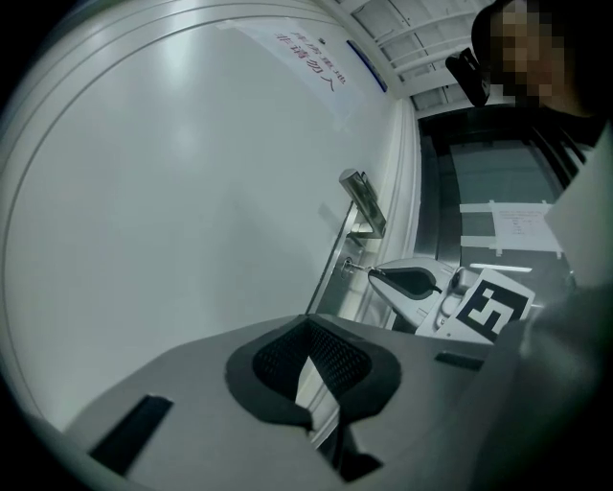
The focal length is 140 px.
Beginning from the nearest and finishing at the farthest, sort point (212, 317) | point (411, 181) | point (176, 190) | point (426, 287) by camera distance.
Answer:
point (176, 190)
point (212, 317)
point (426, 287)
point (411, 181)

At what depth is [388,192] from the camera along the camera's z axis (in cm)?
32.7

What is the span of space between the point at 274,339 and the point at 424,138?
1233 mm

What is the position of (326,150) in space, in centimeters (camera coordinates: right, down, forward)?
(3.1, -15.9, 21.6)

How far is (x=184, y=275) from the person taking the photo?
11.3 centimetres

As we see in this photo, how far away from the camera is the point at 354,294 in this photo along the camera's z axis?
0.848ft

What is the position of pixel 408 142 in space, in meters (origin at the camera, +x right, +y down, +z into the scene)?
(0.383, -0.390, 0.415)

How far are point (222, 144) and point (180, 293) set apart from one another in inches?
6.30

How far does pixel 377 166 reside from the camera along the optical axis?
0.329 meters

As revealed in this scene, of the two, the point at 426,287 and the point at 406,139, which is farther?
the point at 406,139

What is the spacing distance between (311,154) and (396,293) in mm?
229

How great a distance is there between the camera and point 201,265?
12.3 cm

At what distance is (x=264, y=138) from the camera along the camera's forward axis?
153 mm

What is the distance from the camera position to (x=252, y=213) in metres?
0.153

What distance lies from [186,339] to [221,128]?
0.760ft

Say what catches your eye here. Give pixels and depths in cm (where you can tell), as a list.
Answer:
- key [351,265]: 24.9 cm
- handle [363,202]: 18.1 cm
- paper notice [517,225]

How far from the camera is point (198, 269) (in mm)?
121

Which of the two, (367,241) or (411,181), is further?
(411,181)
